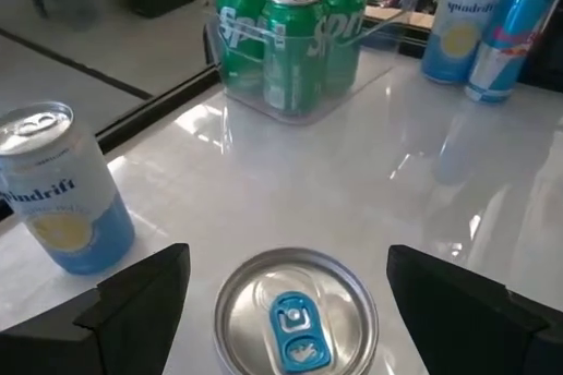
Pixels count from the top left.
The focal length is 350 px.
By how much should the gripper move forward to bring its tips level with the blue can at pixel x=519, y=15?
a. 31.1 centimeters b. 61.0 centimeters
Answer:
a.
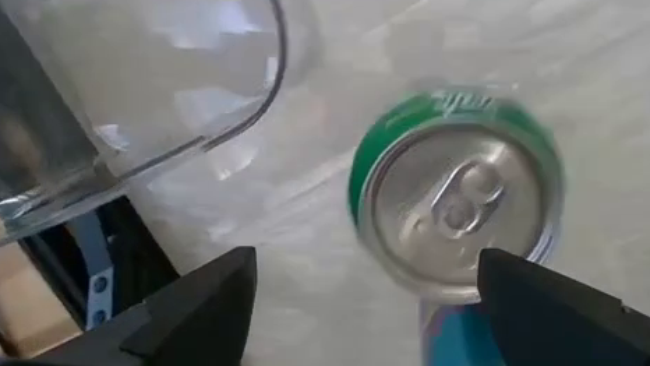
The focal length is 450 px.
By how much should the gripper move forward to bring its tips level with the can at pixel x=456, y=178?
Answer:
2.0 centimeters.
